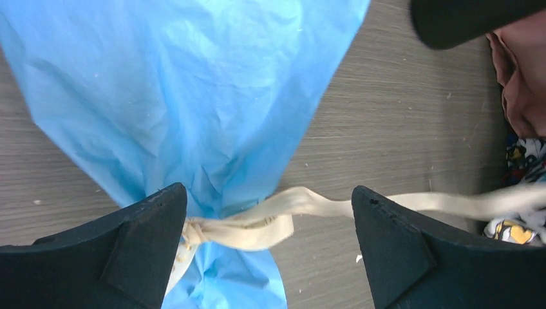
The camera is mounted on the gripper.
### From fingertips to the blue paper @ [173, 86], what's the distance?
Roughly 3.3 inches.

